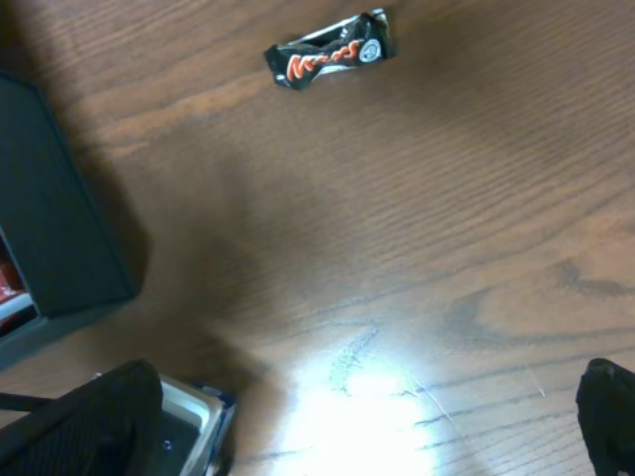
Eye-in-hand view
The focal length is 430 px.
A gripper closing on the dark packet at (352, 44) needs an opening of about 2.8 centimeters.
